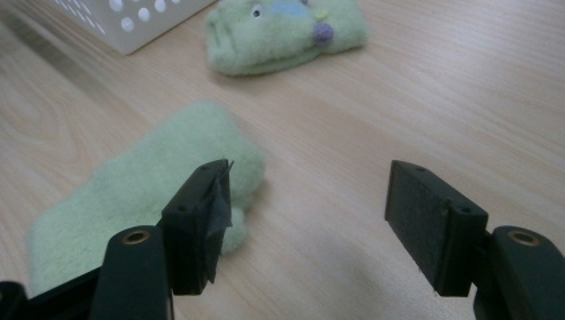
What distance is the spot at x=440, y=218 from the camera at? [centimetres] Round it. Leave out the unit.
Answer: 7
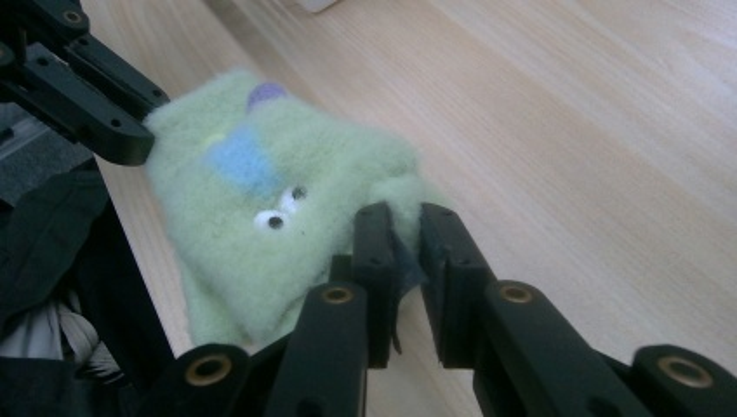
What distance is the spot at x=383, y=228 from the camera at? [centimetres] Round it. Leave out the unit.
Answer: 8
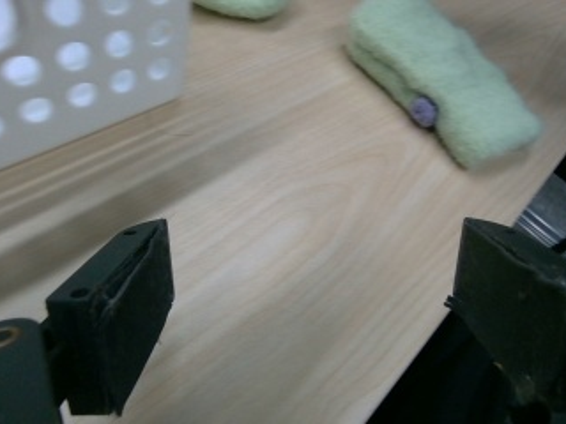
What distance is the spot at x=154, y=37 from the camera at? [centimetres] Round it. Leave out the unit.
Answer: 13
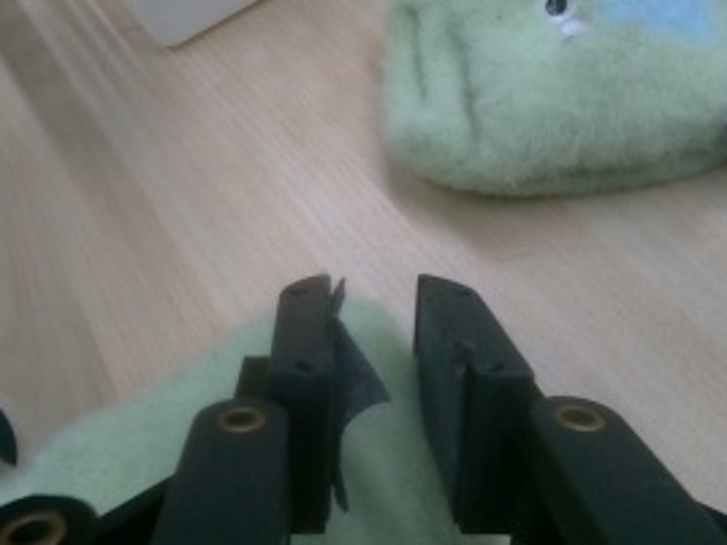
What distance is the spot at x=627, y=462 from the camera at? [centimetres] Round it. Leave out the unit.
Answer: 6
